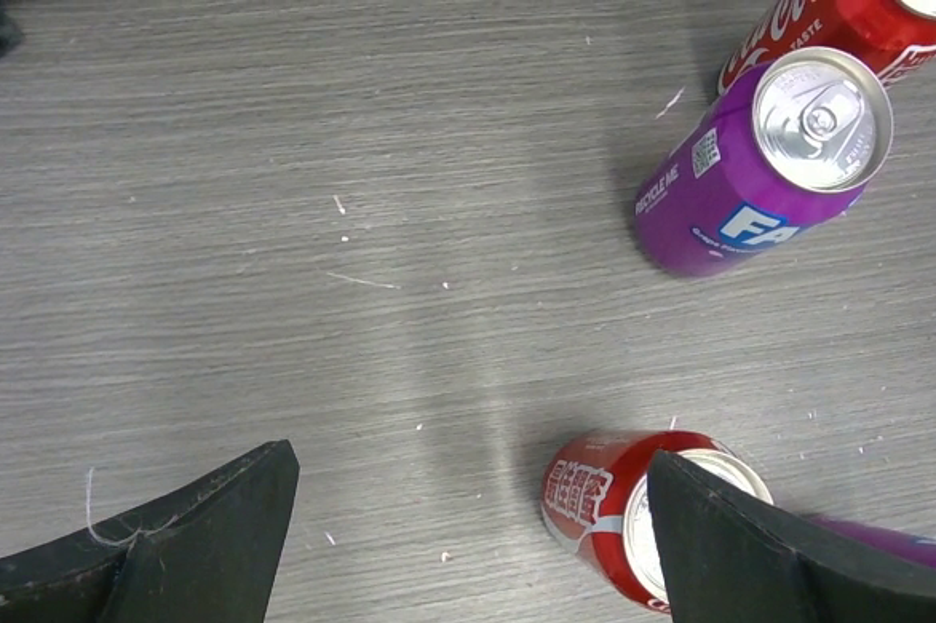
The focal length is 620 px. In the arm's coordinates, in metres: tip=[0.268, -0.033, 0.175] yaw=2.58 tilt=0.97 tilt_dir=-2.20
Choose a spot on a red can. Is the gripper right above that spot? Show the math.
Red can: at (594, 503)
Going straight down, the gripper lands at: (442, 451)
Gap right in the image ≈ 0.051 m
Gap up in the image ≈ -0.017 m
Image right, in the arm's axes = (cos(yaw), sin(yaw)) = (cos(2.58), sin(2.58)) = (-0.846, 0.533)
Image up, in the arm's axes = (-sin(yaw), cos(yaw)) = (-0.533, -0.846)
Move = gap right × image right + gap up × image up = 0.051 × (-0.846, 0.533) + (-0.017) × (-0.533, -0.846) = (-0.034, 0.042) m
New position = tip + move = (0.268, -0.033) + (-0.034, 0.042) = (0.234, 0.009) m
Length of the move = √((-0.034)² + 0.042²) = 0.054 m
Lined up (within 0.02 m)? 0.054 ≥ 0.02, so no
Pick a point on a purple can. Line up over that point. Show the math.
Purple can: at (786, 150)
Going straight down, the gripper lands at: (442, 451)
Gap right in the image ≈ 0.117 m
Gap up in the image ≈ 0.108 m
Image right, in the arm's axes = (cos(yaw), sin(yaw)) = (cos(2.58), sin(2.58)) = (-0.846, 0.533)
Image up, in the arm's axes = (-sin(yaw), cos(yaw)) = (-0.533, -0.846)
Move = gap right × image right + gap up × image up = 0.117 × (-0.846, 0.533) + 0.108 × (-0.533, -0.846) = (-0.157, -0.029) m
New position = tip + move = (0.268, -0.033) + (-0.157, -0.029) = (0.111, -0.062) m
Length of the move = √((-0.157)² + (-0.029)²) = 0.160 m
Already lined up (within 0.02 m)? 0.160 ≥ 0.02, so no
